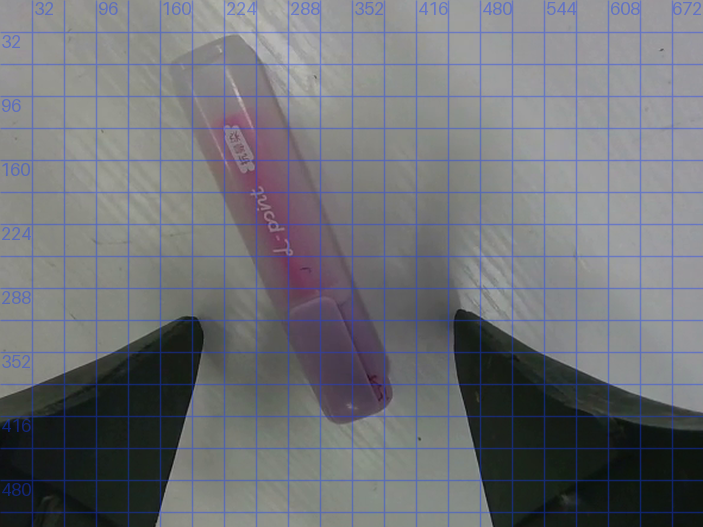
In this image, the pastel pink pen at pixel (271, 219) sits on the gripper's left.
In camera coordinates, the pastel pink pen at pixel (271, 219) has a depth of 5.1 inches.
